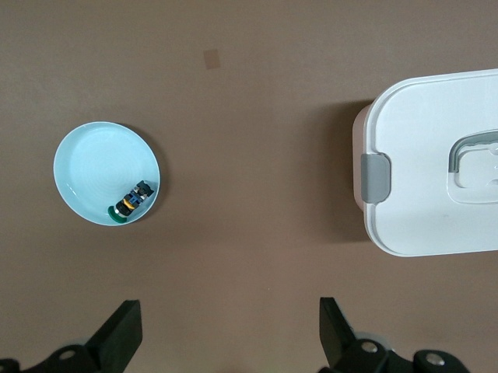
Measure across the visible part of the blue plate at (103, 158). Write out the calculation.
Physical span: about 18.8 cm
Edges: (68, 134), (146, 212)
Span in pixels = sqrt((146 - 68)^2 + (212 - 134)^2) = 110 px
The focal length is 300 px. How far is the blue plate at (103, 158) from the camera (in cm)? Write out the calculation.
Distance from the camera = focal length * physical span / span in pixels = 300 * 18.8 / 110 = 51.3 cm
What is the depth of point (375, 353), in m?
0.099
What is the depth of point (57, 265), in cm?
58.6
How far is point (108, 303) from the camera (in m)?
0.604
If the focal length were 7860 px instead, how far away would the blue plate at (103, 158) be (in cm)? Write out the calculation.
Distance from the camera = focal length * physical span / span in pixels = 7860 * 18.8 / 110 = 1343.3 cm
